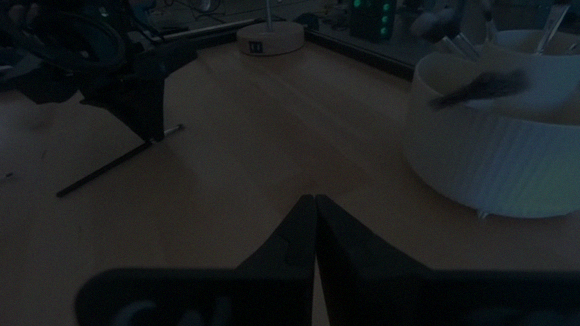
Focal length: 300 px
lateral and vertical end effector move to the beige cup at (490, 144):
10.4 cm to the right and 0.7 cm up
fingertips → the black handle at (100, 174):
22.2 cm
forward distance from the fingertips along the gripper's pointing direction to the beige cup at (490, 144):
6.3 cm
